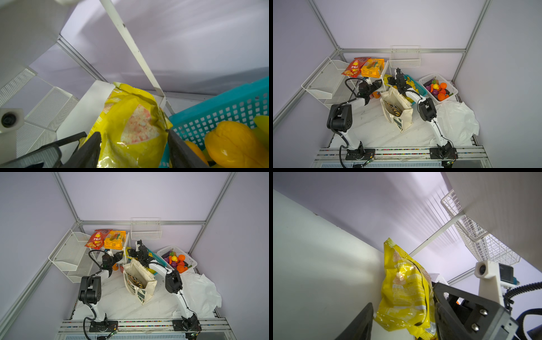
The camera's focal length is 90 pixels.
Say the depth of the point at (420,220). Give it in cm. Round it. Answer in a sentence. It's about 32 centimeters away.
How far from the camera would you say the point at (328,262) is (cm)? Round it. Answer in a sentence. It's about 11 centimeters away.
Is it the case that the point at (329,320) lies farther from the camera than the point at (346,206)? no
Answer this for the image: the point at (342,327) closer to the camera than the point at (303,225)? yes
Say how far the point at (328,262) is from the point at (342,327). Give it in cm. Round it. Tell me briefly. About 7 centimeters apart.
